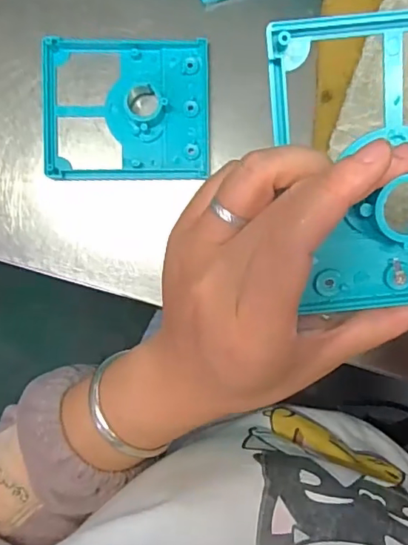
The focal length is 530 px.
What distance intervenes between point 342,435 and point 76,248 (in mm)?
227

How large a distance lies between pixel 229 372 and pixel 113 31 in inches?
11.57

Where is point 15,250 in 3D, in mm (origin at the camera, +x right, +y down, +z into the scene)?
(-132, -15, 389)

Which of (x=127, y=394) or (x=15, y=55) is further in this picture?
(x=15, y=55)

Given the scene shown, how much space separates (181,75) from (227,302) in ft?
0.79

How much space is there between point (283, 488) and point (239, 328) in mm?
101

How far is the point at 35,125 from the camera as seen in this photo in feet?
1.27

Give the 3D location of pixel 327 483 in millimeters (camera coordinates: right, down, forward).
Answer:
(60, 102, 246)

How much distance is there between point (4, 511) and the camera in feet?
0.94

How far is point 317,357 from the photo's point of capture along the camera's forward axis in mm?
214

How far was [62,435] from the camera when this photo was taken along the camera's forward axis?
0.27 m

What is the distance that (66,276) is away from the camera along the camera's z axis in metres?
0.38

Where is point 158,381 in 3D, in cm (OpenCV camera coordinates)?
(-2.0, 5.1, 24.6)

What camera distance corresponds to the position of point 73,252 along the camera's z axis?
1.265 ft

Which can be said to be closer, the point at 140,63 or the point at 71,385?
the point at 71,385

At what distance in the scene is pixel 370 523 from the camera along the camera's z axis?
9.14 inches

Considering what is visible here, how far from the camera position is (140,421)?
0.25 metres

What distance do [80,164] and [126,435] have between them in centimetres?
20.6

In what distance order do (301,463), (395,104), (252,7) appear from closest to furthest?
(395,104)
(301,463)
(252,7)

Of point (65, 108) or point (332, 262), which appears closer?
point (332, 262)

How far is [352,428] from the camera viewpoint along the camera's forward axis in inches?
14.57

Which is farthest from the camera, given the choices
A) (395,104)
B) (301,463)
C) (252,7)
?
(252,7)

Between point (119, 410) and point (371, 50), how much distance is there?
10.80 inches
